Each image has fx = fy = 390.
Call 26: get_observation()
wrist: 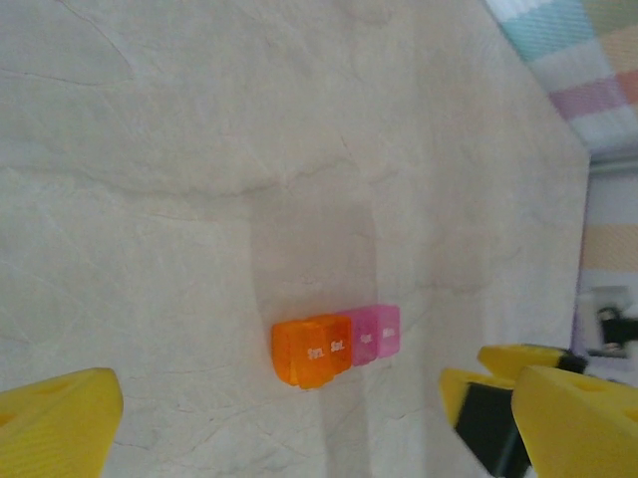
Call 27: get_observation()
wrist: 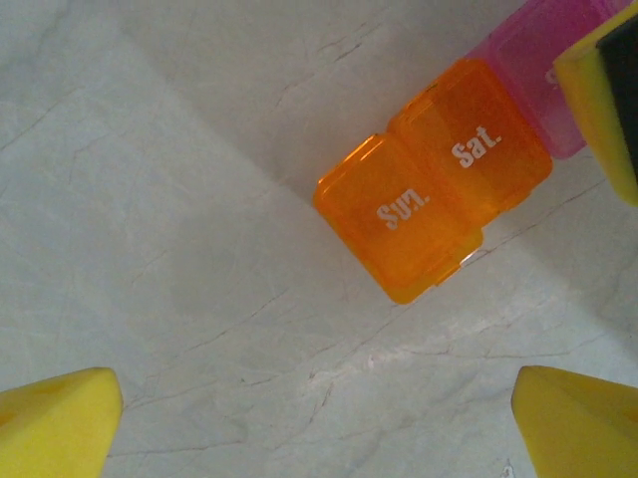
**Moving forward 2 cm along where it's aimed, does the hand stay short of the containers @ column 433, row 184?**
Yes

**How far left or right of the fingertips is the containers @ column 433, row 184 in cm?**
Right 3.1 cm

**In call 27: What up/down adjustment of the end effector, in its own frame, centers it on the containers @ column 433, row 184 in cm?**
Up 4.0 cm

